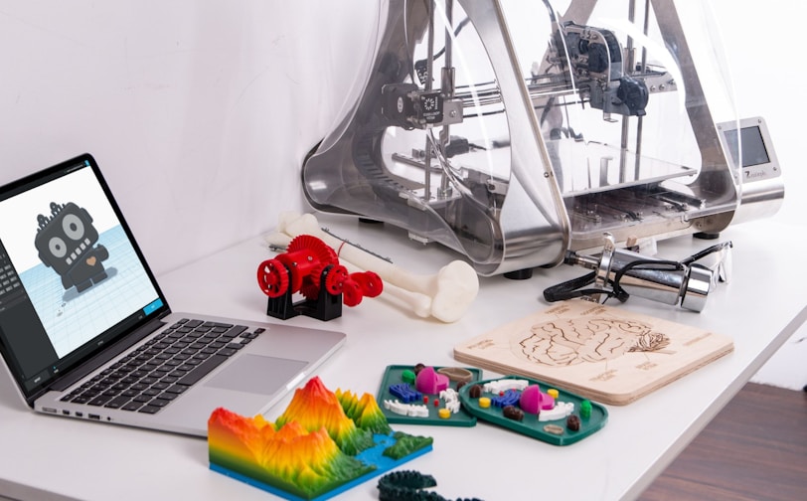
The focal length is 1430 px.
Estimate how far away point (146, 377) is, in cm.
150.2
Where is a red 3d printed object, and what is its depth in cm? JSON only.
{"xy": [312, 281], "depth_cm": 168.1}
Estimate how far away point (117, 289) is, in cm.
159.9
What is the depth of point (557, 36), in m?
1.852
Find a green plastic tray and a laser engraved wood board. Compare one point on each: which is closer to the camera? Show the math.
Green plastic tray: pixel (533, 419), depth ≈ 143.6 cm
Laser engraved wood board: pixel (595, 351), depth ≈ 159.7 cm
Compare the depths: 143.6 < 159.7
Closer: green plastic tray
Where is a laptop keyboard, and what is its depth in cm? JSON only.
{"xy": [164, 366], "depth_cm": 152.9}
